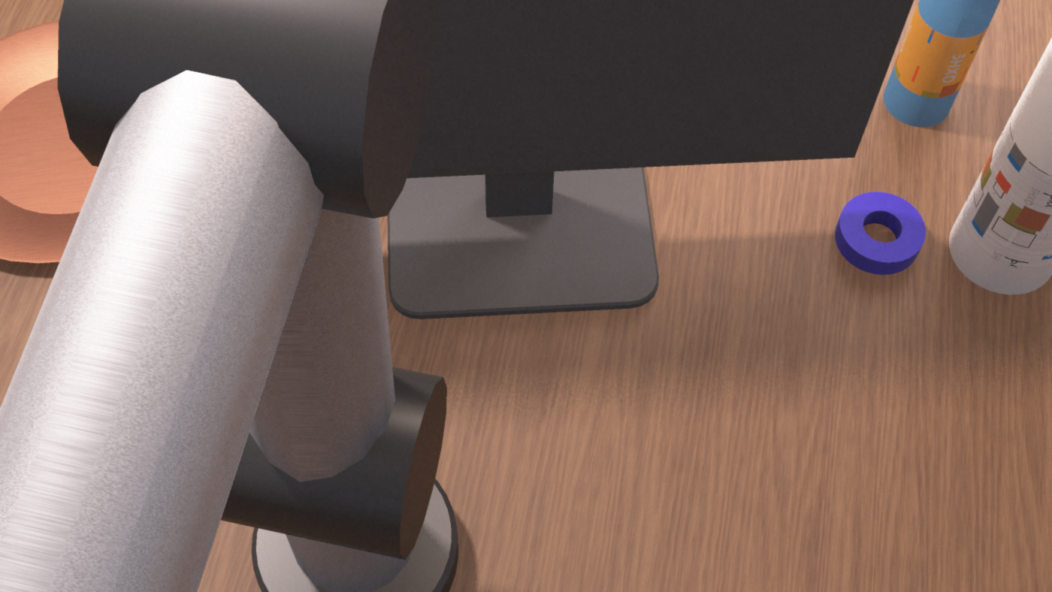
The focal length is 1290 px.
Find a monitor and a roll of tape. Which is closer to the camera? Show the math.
Monitor: at (609, 113), depth: about 95.2 cm
Roll of tape: at (872, 249), depth: about 105.1 cm
Comparison: 95.2 < 105.1
Closer: monitor
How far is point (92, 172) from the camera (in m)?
1.10
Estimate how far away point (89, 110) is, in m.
0.49
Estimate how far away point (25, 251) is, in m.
1.05
